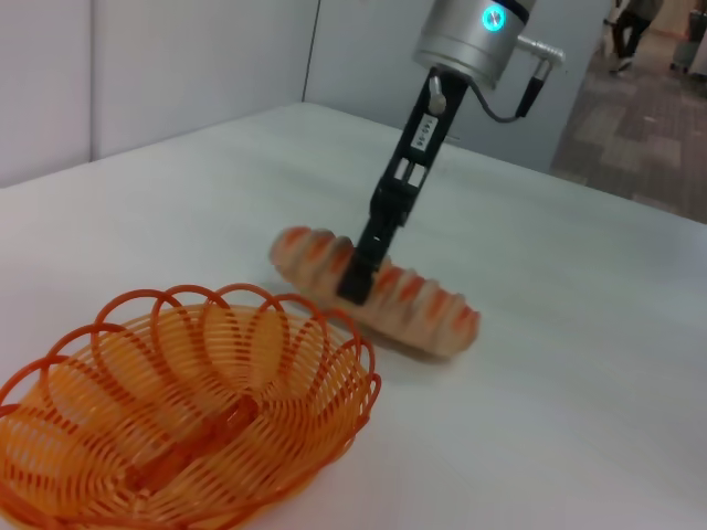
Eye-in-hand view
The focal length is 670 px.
How far away from the viewer does the basket at [189, 414] sit?
33.0 cm

How far away from the viewer does pixel [267, 65] sit?
81.2 cm

How far away from the viewer does the long bread at [375, 292] sit?
40.7 cm

How far away from the viewer does pixel [609, 116] sit?
315.8 cm

How far away from the viewer does pixel [618, 176] sit?
232.1 cm

How far away from the viewer does pixel [367, 161] sit?
74.7 cm

So how far is pixel [367, 161] from the long bread at [375, 292]?
36.5 cm

